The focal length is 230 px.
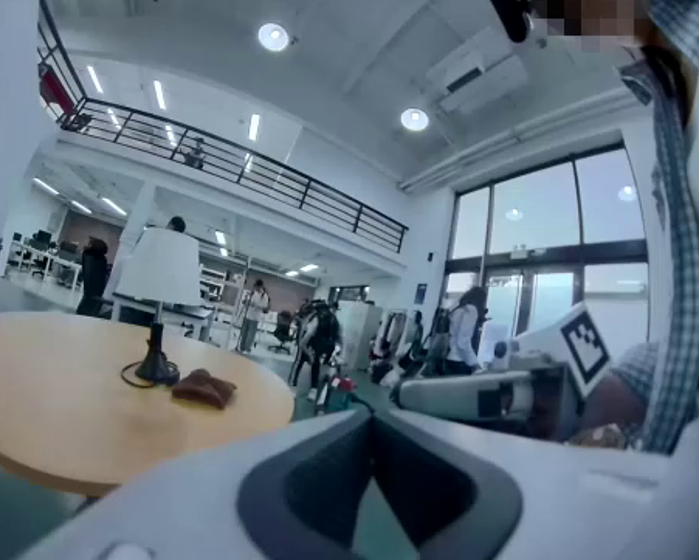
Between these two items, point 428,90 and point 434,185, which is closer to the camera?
point 428,90

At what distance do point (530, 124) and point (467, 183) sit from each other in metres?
1.619

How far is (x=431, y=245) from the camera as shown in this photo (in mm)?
4453

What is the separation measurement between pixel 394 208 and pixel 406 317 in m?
2.611

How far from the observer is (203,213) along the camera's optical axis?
3859 millimetres

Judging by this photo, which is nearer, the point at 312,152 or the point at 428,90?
the point at 428,90

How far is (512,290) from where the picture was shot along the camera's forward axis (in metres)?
3.002

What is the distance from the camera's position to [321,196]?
4.444m

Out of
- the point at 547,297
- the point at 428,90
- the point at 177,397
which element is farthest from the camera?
the point at 428,90

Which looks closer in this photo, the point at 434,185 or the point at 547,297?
the point at 547,297

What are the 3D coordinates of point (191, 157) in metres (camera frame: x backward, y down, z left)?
(-3.423, -2.166, 2.740)

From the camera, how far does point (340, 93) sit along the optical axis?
4149 mm

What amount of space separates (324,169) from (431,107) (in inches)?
94.14

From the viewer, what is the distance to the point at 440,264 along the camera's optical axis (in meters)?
4.266

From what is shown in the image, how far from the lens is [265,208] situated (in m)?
3.733

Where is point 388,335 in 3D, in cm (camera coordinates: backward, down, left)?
(-425.2, 105.0, -73.0)

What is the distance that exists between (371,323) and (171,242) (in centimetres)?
460.0

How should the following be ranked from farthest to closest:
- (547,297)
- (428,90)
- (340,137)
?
(340,137) → (428,90) → (547,297)

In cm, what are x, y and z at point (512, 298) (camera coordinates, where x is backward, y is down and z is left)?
(-296.9, 24.1, -237.6)

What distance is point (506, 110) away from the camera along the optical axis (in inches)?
123.39

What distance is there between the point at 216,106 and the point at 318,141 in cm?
242.0

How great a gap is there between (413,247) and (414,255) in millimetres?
207

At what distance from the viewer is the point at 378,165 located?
16.188 ft
